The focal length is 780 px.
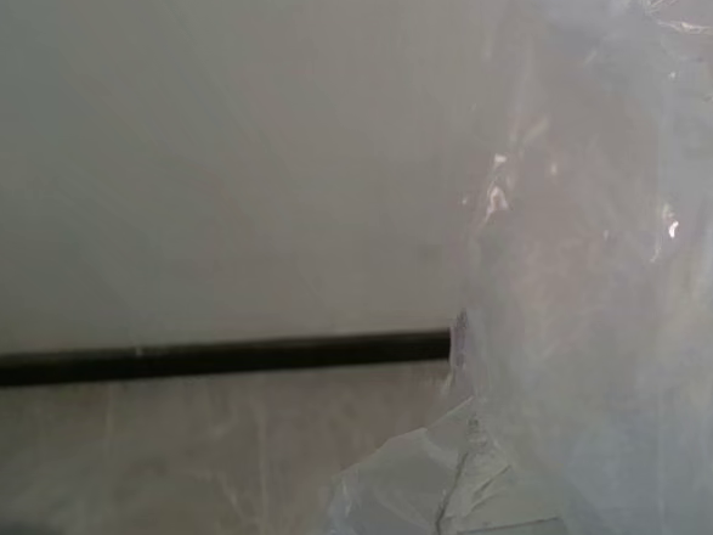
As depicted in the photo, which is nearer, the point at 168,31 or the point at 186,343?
the point at 168,31

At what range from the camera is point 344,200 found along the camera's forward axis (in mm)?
712

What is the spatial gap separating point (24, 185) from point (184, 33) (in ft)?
0.725

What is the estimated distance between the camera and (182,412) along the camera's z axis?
88.8 centimetres

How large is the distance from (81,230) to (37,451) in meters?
0.266

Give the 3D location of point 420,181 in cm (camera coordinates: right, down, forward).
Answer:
(5.6, -7.3, 68.9)

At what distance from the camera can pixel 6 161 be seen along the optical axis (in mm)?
705

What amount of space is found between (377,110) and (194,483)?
1.401 feet

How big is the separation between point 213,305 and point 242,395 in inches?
4.38

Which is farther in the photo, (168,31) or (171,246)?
(171,246)

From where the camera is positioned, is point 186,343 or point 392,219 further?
point 186,343

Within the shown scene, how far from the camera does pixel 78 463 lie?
2.857 feet

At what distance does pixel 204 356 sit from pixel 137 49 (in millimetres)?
387

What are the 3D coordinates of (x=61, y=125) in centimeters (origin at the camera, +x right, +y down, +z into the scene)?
(-22.2, -10.9, 67.3)

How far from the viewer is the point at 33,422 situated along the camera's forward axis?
0.915m

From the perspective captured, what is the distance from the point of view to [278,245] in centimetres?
76.4

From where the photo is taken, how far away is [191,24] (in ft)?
1.939

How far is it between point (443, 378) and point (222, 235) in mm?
277

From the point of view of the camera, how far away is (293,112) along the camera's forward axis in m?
0.642

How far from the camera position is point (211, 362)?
906mm

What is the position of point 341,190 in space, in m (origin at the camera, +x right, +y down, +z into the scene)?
(-0.010, -0.066, 0.704)
